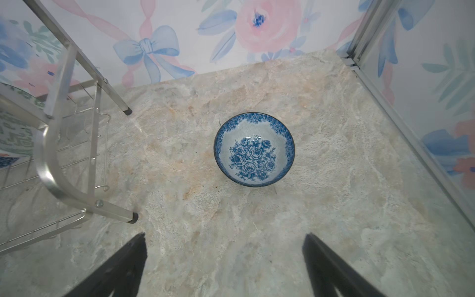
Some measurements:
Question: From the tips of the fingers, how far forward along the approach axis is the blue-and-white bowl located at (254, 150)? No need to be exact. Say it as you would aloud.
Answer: twenty centimetres

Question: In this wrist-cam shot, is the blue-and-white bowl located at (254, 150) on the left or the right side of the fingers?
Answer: right

